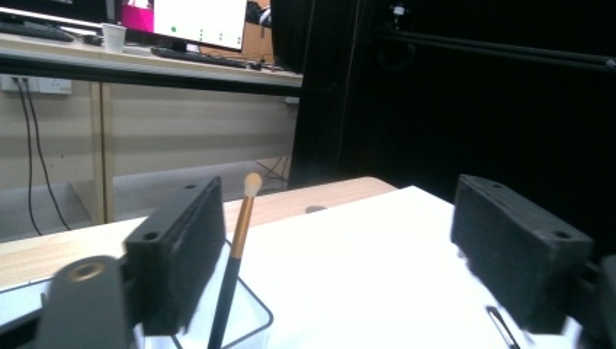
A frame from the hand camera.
| camera range to point 282,281 | 12 inches. |
| the gold-handled brush near 236,255 camera distance | 7 inches. |
| point 246,118 camera depth | 68 inches. |
| closer to camera (point 337,77 vs point 379,317) | Point 379,317. |
| point 525,23 camera range | 40 inches. |
| depth of point 519,71 | 40 inches. |
